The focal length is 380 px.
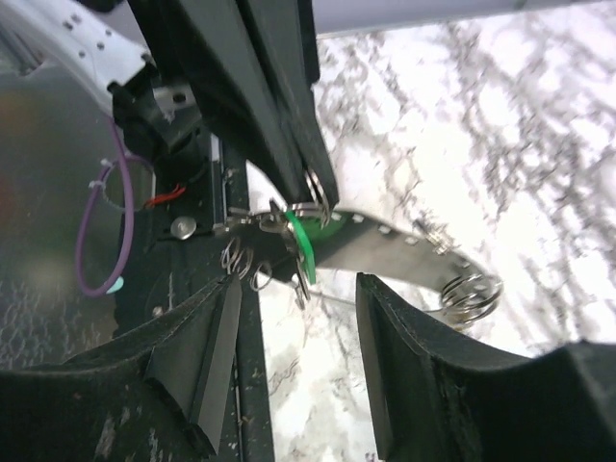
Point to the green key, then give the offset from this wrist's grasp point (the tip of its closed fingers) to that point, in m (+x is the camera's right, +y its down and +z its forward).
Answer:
(306, 242), offset (0.004, -0.017, -0.015)

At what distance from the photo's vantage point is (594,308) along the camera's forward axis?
0.383m

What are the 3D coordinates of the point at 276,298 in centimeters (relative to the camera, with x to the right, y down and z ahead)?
(-3.7, 7.0, 40.4)

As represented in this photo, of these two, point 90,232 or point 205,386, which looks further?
point 90,232

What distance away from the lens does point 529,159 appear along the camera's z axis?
0.474 m

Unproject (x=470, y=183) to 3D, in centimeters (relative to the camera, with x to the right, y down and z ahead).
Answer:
(19.5, -6.2, 46.1)

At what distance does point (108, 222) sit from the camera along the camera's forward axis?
0.454 m

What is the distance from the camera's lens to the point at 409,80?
1.804ft

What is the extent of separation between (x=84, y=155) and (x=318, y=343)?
0.402 metres

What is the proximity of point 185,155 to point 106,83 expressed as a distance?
0.360 ft

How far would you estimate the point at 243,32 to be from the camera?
122 mm

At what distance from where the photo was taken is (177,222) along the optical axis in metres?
0.442

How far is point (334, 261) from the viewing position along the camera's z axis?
149mm

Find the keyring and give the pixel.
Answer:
[385,248]

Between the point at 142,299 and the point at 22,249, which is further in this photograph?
the point at 22,249

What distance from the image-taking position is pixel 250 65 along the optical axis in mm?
122

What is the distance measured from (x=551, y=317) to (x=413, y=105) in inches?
12.53

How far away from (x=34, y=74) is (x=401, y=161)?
586mm

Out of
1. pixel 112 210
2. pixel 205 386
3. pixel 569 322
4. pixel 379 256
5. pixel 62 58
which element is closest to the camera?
pixel 205 386
